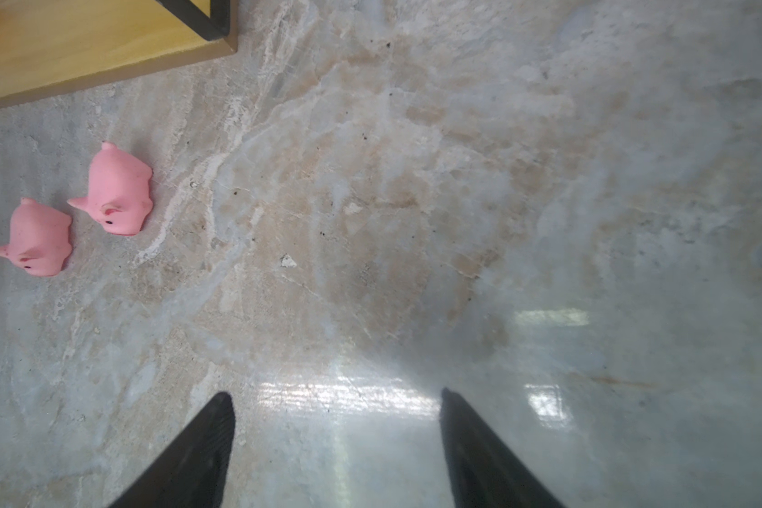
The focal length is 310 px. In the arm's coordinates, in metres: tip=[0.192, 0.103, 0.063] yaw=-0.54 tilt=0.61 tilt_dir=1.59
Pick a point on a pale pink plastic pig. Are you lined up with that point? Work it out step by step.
Pale pink plastic pig: at (119, 203)
Spot straight below the gripper: (374, 353)
Error right in the picture: about -0.138 m
Error up in the picture: about 0.070 m
Picture right, in the arm's axes = (cos(yaw), sin(yaw)) = (cos(-0.54), sin(-0.54)) = (0.858, -0.514)
Picture up, in the arm's axes = (-sin(yaw), cos(yaw)) = (0.514, 0.858)
Move = error right * picture right + error up * picture up = -0.138 * (0.858, -0.514) + 0.070 * (0.514, 0.858) = (-0.082, 0.131) m
Goal = tip + move = (0.192, 0.103) + (-0.082, 0.131) = (0.110, 0.234) m
Distance to move = sqrt((-0.082)^2 + 0.131^2) = 0.155 m
Lined up (within 0.02 m)? 0.155 >= 0.02, so no
